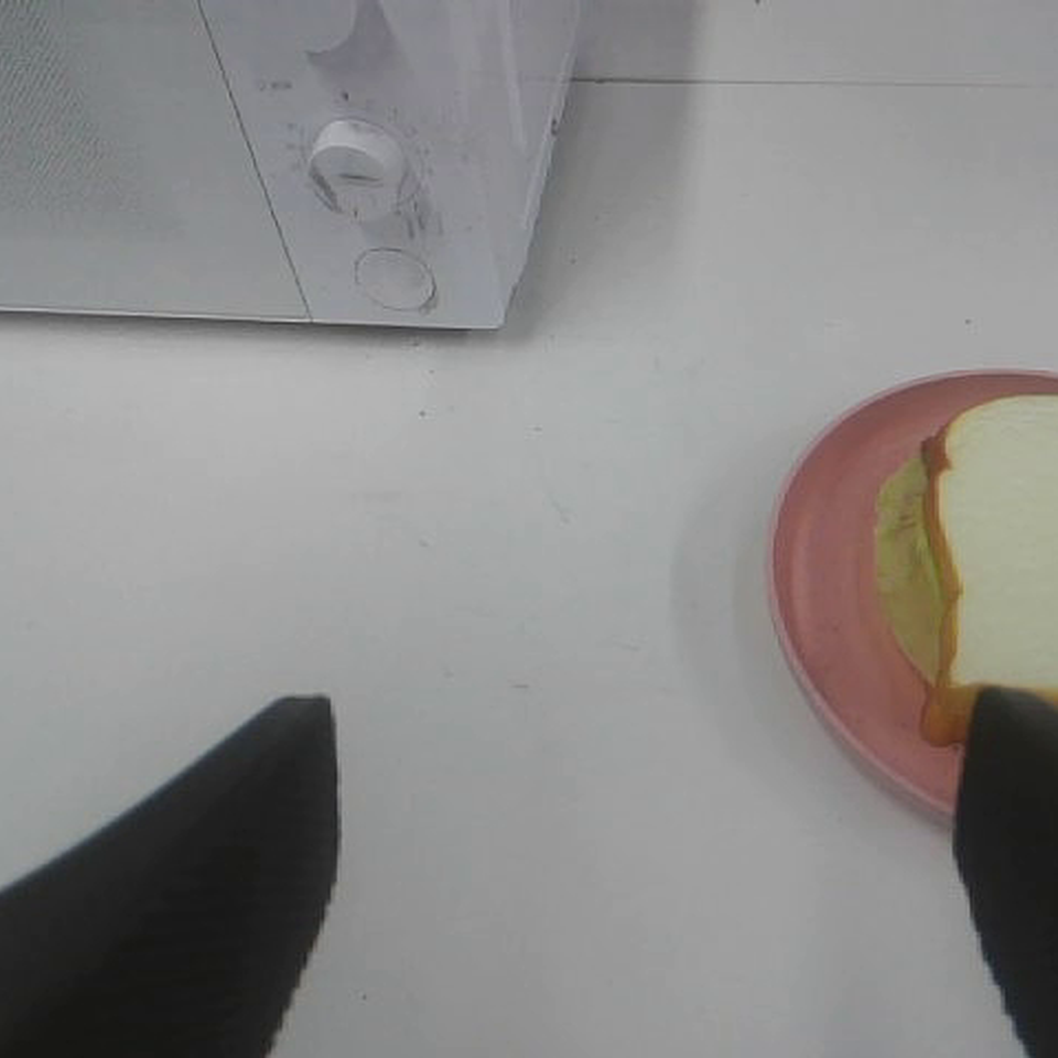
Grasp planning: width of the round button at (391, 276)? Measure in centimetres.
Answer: Roughly 3.6cm.
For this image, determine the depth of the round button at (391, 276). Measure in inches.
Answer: 19.7in, roughly.
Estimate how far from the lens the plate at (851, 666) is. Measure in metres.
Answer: Estimated at 0.413m.
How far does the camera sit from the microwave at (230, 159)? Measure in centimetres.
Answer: I'd estimate 46.0cm.
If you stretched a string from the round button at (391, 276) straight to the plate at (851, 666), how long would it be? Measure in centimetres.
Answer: Estimated: 26.7cm.
